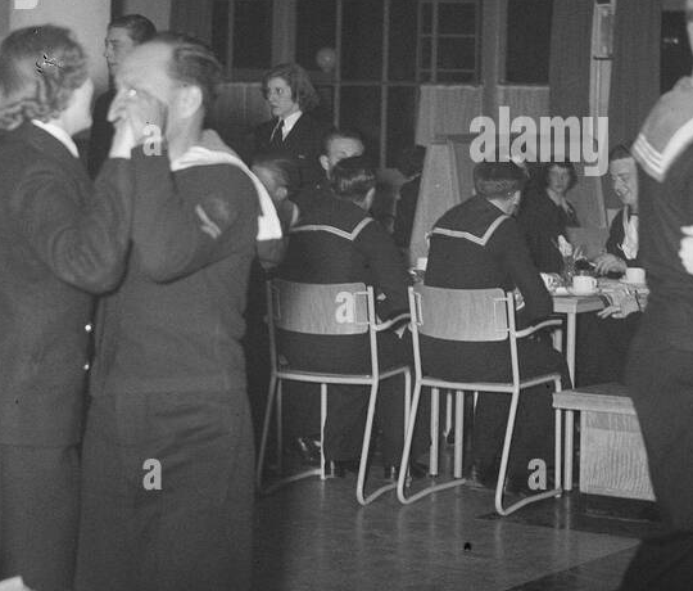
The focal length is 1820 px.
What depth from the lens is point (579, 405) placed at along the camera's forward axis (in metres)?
6.48

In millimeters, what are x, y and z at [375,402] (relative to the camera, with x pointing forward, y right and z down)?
(7156, 115, 417)

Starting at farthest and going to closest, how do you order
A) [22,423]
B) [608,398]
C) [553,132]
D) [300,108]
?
[553,132] > [300,108] > [608,398] > [22,423]

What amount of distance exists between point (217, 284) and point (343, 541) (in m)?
2.84

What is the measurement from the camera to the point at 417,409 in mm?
7214

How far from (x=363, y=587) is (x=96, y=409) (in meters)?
2.21

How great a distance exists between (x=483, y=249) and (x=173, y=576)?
339 centimetres

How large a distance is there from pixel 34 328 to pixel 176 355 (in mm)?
276

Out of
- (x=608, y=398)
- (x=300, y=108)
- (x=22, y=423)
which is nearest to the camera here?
(x=22, y=423)

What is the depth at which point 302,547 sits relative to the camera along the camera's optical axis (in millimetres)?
6194

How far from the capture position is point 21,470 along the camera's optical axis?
136 inches

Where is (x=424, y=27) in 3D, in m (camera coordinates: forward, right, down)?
(13.34, 0.57, -1.97)

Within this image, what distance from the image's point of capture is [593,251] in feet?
33.5

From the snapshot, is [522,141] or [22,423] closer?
[22,423]

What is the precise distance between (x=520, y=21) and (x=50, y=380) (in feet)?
32.4

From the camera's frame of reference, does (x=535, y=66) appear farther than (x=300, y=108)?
Yes

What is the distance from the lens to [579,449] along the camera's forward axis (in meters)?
6.97

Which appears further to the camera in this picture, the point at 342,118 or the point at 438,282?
the point at 342,118

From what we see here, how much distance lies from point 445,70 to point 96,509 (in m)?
9.93

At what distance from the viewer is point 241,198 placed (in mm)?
3585

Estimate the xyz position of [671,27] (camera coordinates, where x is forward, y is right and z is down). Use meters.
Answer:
(12.53, 2.27, -1.87)

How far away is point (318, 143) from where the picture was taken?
879 centimetres

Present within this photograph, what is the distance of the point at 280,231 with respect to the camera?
3.82 m
